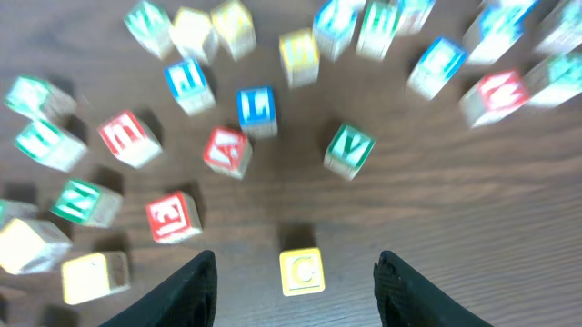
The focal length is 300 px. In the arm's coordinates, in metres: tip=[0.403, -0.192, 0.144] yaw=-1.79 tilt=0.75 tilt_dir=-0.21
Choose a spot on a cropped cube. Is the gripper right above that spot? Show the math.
Cropped cube: pixel (95, 272)
Where the gripper would land: (292, 260)
Gap right in the picture ≈ -0.144 m
Gap up in the picture ≈ -0.012 m
Picture right, in the arm's axes = (cos(yaw), sin(yaw)) = (cos(-1.79), sin(-1.79)) = (-0.217, -0.976)
Picture up, in the arm's axes = (-sin(yaw), cos(yaw)) = (0.976, -0.217)
Move = gap right × picture right + gap up × picture up = -0.144 × (-0.217, -0.976) + (-0.012) × (0.976, -0.217) = (0.020, 0.143) m
Target = tip + move = (0.403, -0.192) + (0.020, 0.143) = (0.423, -0.049) m
Distance to move = √(0.020² + 0.143²) = 0.144 m
Lined up (within 0.02 m)? 0.144 ≥ 0.02, so no
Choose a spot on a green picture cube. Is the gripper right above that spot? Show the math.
Green picture cube: pixel (87, 204)
Where the gripper would land: (292, 260)
Gap right in the picture ≈ -0.159 m
Gap up in the picture ≈ 0.038 m
Picture right, in the arm's axes = (cos(yaw), sin(yaw)) = (cos(-1.79), sin(-1.79)) = (-0.217, -0.976)
Picture up, in the arm's axes = (-sin(yaw), cos(yaw)) = (0.976, -0.217)
Move = gap right × picture right + gap up × picture up = -0.159 × (-0.217, -0.976) + 0.038 × (0.976, -0.217) = (0.072, 0.147) m
Target = tip + move = (0.403, -0.192) + (0.072, 0.147) = (0.475, -0.045) m
Distance to move = √(0.072² + 0.147²) = 0.164 m
Lined up (within 0.02 m)? 0.164 ≥ 0.02, so no
